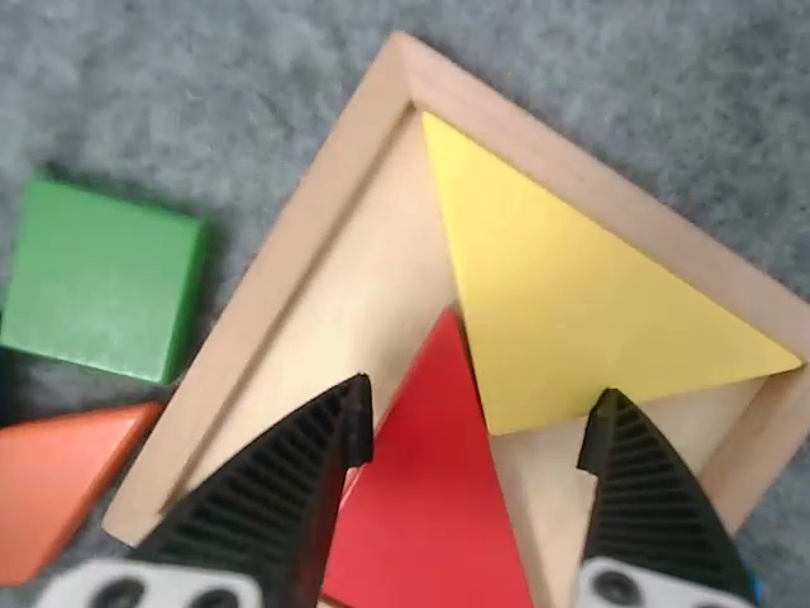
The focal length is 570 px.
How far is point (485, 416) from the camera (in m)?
0.12
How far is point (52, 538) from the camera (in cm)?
12.4
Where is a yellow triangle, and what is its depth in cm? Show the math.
Pixel: (557, 298)
Endpoints: (488, 428), (615, 235)
Size in the image = √((615 − 488)² + (428 − 235)²) = 231 px
Real size ≈ 4.9 cm
Depth = focal length × real size ÷ size in the image = 570 × 4.9 ÷ 231 = 12.1 cm
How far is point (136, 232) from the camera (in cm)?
11.5
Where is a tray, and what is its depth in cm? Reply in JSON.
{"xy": [285, 298], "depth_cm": 12.3}
